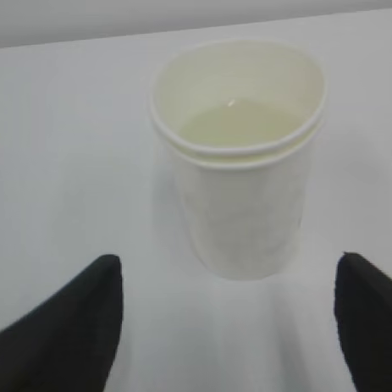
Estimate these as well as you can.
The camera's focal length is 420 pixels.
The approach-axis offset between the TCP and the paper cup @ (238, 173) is 2.8 cm.
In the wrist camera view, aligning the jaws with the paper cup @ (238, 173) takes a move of 0.3 cm to the right and 2.8 cm up.
